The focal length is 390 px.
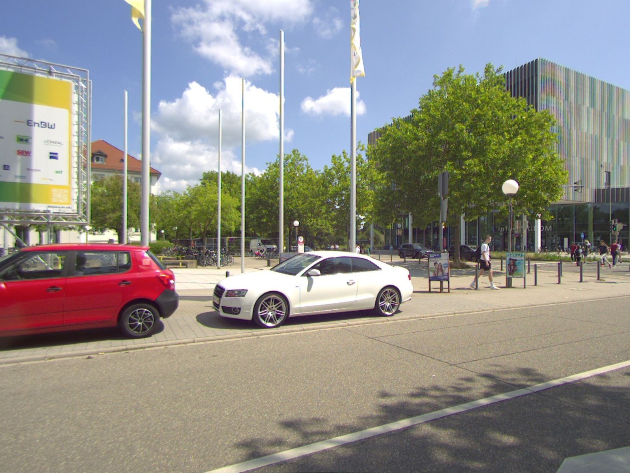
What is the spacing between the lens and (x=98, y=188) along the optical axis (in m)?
30.7

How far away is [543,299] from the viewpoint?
10847mm

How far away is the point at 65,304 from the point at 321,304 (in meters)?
4.33

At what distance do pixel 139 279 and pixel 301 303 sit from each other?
2927 mm

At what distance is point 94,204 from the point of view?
2530 cm

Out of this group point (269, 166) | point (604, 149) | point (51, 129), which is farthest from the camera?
point (604, 149)

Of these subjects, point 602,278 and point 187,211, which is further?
point 187,211

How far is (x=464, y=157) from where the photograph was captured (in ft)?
68.2

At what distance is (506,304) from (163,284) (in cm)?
839

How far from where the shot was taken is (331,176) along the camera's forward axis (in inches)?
1467

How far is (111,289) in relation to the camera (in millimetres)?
6317

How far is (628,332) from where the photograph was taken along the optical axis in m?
6.30

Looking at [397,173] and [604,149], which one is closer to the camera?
[397,173]

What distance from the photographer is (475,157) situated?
68.2ft

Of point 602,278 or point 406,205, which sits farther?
point 406,205

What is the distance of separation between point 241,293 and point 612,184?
263 ft

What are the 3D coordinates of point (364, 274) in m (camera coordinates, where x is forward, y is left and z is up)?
(8.37, -1.08, -0.79)

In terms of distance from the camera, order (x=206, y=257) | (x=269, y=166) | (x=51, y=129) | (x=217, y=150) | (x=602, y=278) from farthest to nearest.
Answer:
(x=269, y=166), (x=206, y=257), (x=217, y=150), (x=602, y=278), (x=51, y=129)

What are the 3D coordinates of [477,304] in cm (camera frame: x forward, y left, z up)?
(988, -423, -169)

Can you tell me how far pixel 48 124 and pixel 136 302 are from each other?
552cm

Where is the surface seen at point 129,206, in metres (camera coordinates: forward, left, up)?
(26.19, 12.26, 1.90)

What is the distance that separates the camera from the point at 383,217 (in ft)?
79.8

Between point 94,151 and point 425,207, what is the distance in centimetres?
5044
